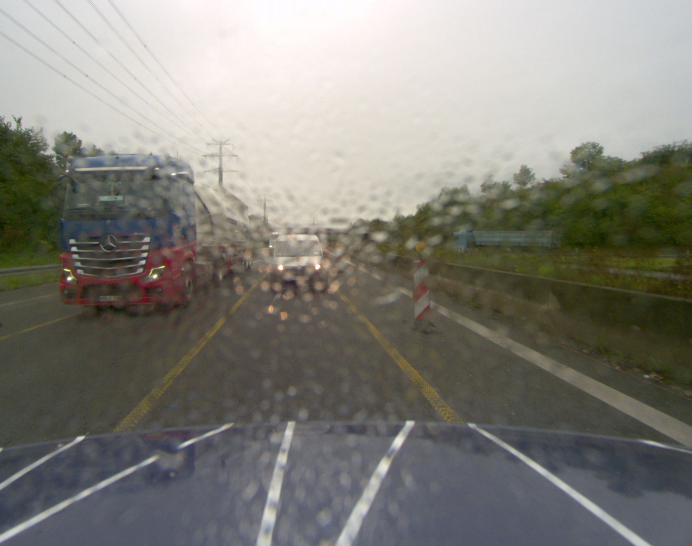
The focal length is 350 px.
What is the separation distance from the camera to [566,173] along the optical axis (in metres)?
72.3

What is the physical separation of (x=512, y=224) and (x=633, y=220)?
14.1 metres

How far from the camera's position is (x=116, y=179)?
6.69 metres

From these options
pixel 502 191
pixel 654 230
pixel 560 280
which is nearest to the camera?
pixel 560 280

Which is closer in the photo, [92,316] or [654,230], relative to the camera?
[92,316]

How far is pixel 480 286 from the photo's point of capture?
860 cm

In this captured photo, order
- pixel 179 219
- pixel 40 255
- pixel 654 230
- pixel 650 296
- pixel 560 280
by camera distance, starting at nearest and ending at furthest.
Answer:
pixel 650 296 → pixel 560 280 → pixel 179 219 → pixel 40 255 → pixel 654 230

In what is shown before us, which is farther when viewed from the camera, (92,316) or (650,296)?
(92,316)

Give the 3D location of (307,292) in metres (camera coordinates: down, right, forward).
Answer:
(0.62, -1.39, 11.52)

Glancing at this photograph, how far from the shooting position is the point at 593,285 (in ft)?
21.4

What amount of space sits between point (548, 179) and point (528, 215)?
21.1m

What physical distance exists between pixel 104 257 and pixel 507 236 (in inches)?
2108

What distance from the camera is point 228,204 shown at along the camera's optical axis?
14.9m

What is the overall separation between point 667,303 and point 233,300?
8671mm

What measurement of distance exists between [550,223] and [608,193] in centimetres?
1171

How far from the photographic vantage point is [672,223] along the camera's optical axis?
167 ft

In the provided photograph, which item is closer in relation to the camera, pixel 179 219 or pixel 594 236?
pixel 179 219

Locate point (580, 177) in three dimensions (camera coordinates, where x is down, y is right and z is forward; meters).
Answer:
(-17.38, 40.88, 69.36)

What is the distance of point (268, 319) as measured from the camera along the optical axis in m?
7.47

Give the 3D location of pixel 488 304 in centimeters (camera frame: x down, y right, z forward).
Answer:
(63, 288, 804)

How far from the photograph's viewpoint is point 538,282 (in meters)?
6.92

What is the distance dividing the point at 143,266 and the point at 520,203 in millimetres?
69973

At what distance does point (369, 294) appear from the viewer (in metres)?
10.9
